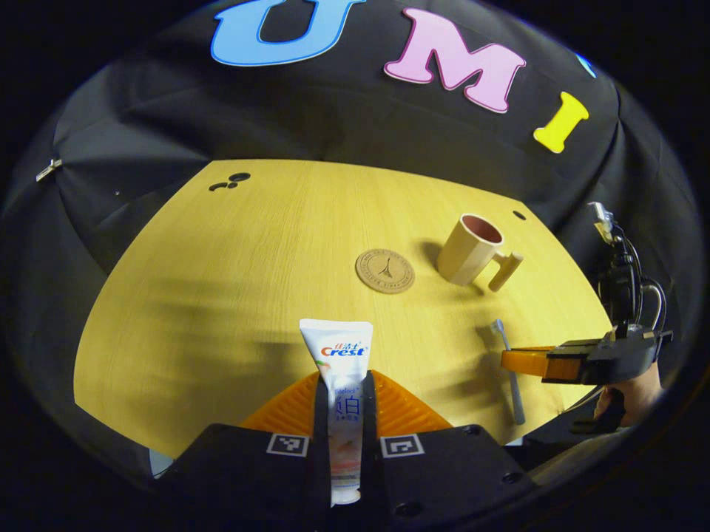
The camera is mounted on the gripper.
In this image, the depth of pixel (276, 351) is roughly 24 cm.
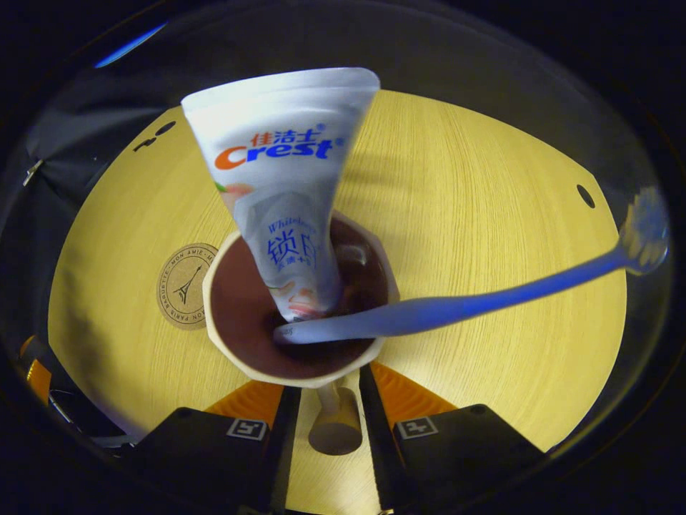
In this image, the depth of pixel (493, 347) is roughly 15 cm.
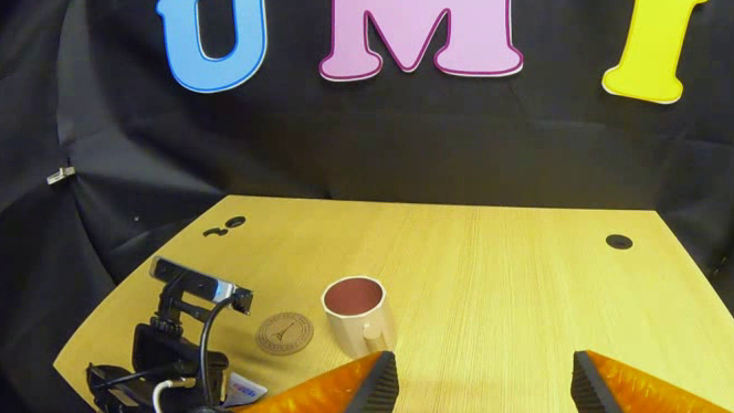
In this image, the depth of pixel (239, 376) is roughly 40 cm.
